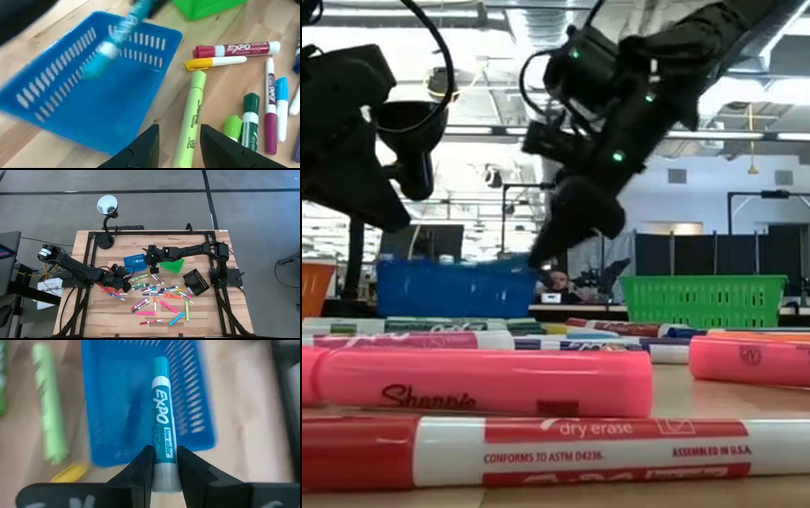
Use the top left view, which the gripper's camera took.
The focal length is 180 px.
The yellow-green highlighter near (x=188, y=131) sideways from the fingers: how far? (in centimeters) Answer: 1.4 cm to the right
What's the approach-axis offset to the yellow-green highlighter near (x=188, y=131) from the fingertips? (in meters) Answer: ~0.068 m
